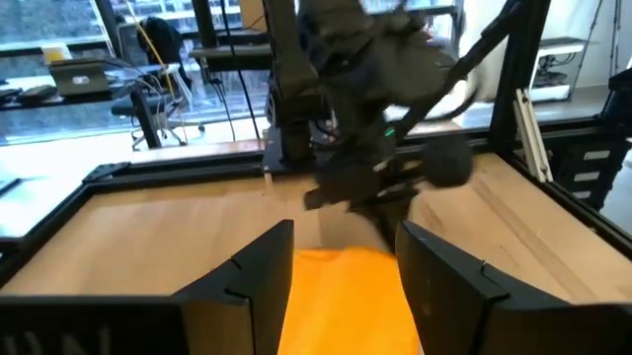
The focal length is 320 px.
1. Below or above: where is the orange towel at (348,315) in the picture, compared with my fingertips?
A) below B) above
A)
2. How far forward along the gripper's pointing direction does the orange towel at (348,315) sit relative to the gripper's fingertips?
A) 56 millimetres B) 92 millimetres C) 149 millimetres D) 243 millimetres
C)
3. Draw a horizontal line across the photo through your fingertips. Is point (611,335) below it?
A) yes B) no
A)
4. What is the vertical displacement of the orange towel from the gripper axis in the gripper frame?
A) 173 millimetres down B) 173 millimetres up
A)
